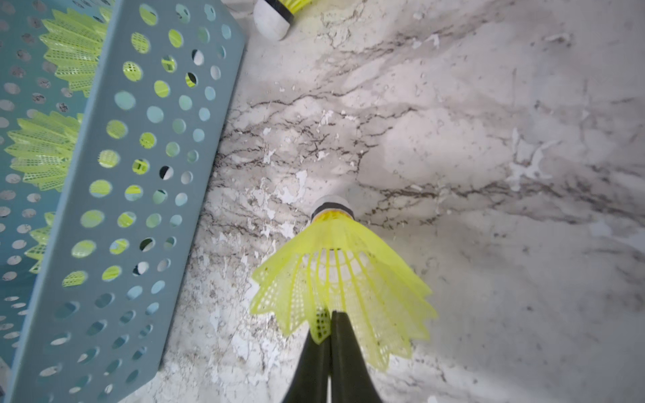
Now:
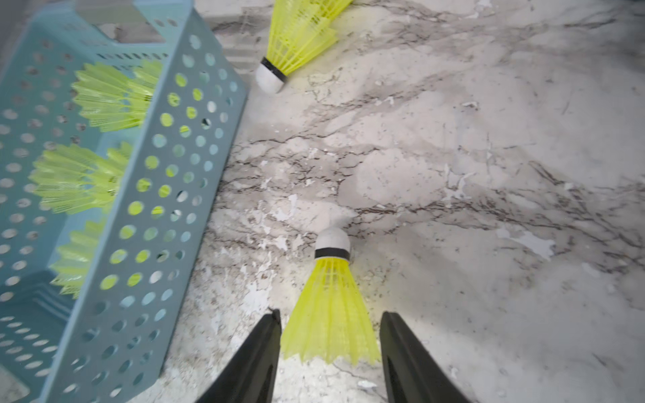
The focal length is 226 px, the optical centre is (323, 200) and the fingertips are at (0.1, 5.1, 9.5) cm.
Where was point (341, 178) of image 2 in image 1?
[363, 149]
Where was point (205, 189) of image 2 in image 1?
[197, 164]
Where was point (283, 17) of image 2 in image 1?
out of view
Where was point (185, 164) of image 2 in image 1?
[166, 132]
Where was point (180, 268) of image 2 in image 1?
[172, 256]
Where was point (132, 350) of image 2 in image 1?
[120, 349]
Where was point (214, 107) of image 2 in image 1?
[202, 59]
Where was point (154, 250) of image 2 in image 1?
[134, 239]
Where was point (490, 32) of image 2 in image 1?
out of view
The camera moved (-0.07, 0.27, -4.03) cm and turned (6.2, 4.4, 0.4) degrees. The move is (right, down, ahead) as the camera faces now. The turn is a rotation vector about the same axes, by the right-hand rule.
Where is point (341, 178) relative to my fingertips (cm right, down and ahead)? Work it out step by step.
Match in image 1: (363, 149)
Lens distortion: small
With the camera's turn undone = (363, 149) rotated by (-6.2, -4.4, -0.4) degrees = (344, 174)
Disparity in y = 174 - 178 = -4 px, too small to triangulate
Estimated depth ~ 19.0 cm
Right of the camera ~ 1.5 cm
Down from the camera ~ -1.7 cm
Offset = (right, down, depth) - fingertips = (1.5, -1.7, 19.0) - (0.1, 5.1, 9.5) = (1.4, -6.8, 9.5) cm
Between the fingers? no
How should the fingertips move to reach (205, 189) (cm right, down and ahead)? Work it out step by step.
Match in image 1: (197, 164)
Lens distortion: small
With the camera's turn undone = (197, 164) rotated by (-6.2, -4.4, -0.4) degrees = (175, 189)
Disparity in x = 175 - 205 = -30 px
Pixels from centre = 175 - 323 = -148 px
Depth = (focal length * move right - pixels from centre * move ahead) / disparity = (226 * (-0.07) - (-148) * (-4.03)) / (-30) = (-15.82 - 596.44) / (-30) = -612.26 / (-30) = 20.4 cm
Right of the camera ~ -10.7 cm
Down from the camera ~ -0.8 cm
Offset = (right, down, depth) - fingertips = (-10.7, -0.8, 20.4) - (0.1, 5.1, 9.5) = (-10.8, -5.9, 10.9) cm
Between the fingers? no
